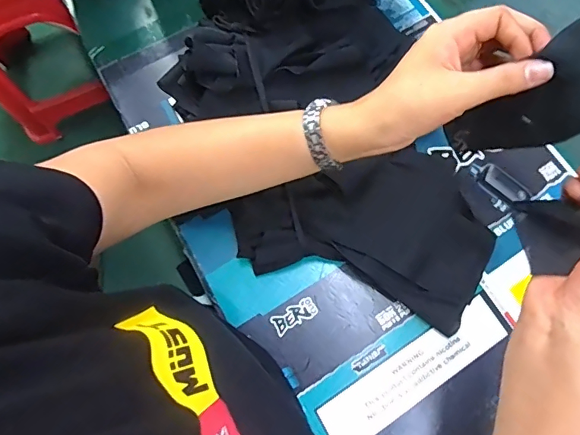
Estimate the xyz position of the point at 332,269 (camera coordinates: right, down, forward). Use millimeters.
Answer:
(44, 49, 451)

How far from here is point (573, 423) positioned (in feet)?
0.890

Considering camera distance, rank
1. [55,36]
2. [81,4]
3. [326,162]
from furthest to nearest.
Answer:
[55,36] → [81,4] → [326,162]

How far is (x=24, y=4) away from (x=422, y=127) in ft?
3.099

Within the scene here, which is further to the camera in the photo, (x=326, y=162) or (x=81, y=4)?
(x=81, y=4)

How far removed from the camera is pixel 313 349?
43.4cm

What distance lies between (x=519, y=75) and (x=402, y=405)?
0.292m

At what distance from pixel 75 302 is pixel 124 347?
0.035 m

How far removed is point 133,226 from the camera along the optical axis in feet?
1.215

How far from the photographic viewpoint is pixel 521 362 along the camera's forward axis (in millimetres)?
297

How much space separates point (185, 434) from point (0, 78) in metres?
1.070

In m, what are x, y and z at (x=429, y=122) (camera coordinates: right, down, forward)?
(0.099, -0.067, 0.306)

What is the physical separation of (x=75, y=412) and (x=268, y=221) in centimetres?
24.2

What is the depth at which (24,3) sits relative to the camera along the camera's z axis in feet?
3.001

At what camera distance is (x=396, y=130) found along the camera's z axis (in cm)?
31.1

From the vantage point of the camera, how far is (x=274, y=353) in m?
0.434

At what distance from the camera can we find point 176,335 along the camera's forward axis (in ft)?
0.926

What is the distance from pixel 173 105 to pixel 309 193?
19.3cm

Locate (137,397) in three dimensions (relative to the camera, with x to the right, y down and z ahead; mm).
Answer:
(-69, 81, 234)

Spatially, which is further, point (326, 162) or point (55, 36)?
point (55, 36)

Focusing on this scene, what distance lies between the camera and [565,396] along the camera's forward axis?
0.273m

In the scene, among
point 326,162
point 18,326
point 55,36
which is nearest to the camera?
point 18,326

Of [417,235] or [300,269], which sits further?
[300,269]
